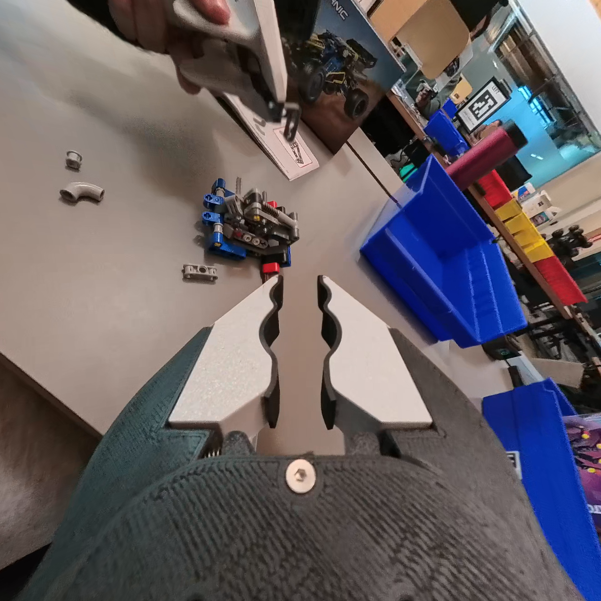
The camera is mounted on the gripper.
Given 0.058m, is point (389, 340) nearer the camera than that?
no
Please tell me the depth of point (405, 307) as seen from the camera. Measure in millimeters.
363mm
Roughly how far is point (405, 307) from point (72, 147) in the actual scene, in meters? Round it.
0.38m
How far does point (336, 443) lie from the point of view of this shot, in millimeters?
192mm
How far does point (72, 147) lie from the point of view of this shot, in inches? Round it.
7in
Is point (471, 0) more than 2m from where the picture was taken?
no
